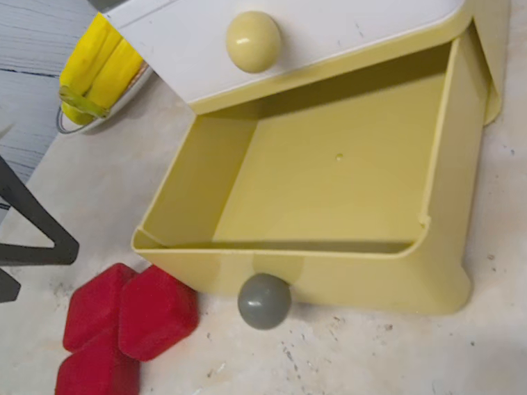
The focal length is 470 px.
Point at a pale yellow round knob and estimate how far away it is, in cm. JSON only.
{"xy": [255, 33], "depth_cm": 23.6}
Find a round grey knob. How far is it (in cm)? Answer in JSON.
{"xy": [264, 293], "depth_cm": 23.9}
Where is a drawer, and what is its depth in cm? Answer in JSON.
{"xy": [320, 183], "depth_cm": 31.0}
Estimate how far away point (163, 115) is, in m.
0.505
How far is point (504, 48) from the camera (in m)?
0.280
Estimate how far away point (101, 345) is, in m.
0.316
